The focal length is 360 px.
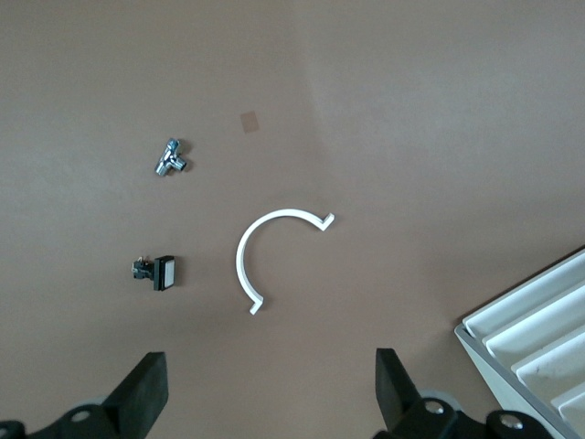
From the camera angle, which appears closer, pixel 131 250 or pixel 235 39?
pixel 235 39

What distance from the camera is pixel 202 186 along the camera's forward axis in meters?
0.550

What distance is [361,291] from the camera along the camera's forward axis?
1.851 feet

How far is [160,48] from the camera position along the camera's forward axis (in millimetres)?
529

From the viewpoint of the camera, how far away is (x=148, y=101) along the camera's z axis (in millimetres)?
538

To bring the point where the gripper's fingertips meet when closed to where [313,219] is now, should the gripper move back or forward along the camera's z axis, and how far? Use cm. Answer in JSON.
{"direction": "forward", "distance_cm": 36.9}

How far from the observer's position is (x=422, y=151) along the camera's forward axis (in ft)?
1.770

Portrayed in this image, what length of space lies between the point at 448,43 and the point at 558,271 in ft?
1.261

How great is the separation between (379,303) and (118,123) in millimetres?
496

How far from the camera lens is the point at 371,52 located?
525 mm

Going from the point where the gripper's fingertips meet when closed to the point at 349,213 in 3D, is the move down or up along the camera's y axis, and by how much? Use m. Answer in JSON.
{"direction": "up", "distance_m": 0.078}

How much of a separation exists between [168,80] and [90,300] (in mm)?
373

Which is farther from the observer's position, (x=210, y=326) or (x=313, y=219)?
(x=210, y=326)

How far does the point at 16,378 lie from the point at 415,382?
66.4 cm

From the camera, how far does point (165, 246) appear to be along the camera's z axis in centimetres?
56.1

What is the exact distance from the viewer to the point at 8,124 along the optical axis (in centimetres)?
54.5

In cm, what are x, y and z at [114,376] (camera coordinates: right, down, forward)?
(-30.2, 25.5, 58.7)

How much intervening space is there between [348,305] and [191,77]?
43.0 centimetres

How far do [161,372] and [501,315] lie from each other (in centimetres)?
55.3

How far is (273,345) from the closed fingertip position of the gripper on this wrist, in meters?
0.435

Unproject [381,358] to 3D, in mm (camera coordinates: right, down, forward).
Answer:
(35, 54, 142)

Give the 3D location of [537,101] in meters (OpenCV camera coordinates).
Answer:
(0.364, -0.185, 0.529)

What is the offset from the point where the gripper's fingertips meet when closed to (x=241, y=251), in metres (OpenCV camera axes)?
(-0.071, -0.019, 0.378)

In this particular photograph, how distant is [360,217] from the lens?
552 mm

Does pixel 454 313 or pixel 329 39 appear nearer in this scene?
pixel 329 39
